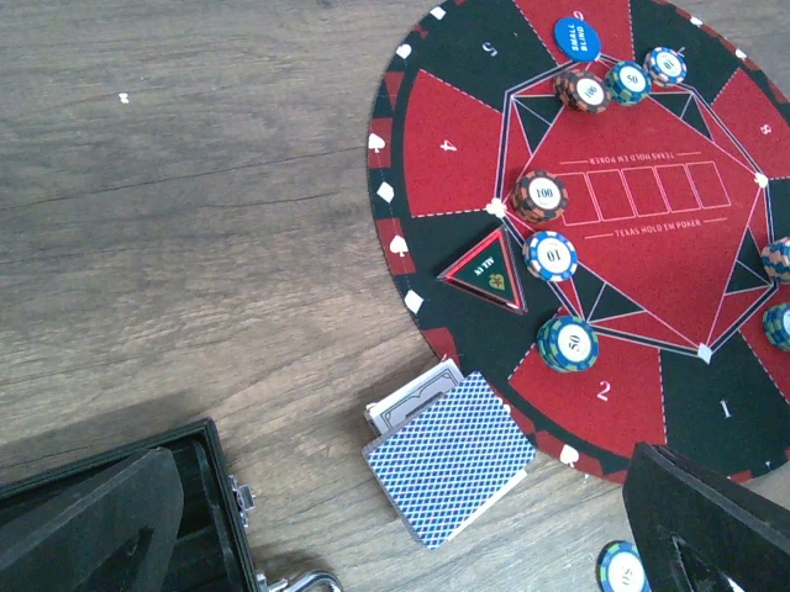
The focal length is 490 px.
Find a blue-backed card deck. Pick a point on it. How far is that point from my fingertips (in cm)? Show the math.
Where the fingertips would meet: at (403, 476), depth ≈ 9.5 cm
Blue-backed card deck: at (446, 463), depth ≈ 27.6 cm
Ahead = object depth − fingertip depth = 27.6 − 9.5 = 18.1 cm
Right of the fingertips ≈ 2.6 cm
Down from the fingertips ≈ 5.9 cm
Total distance = √(ahead² + right² + down²) = √(18.1² + 2.6² + 5.9²) = 19.2 cm
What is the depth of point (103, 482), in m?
0.077
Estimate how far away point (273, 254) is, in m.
0.323
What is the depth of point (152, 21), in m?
0.348
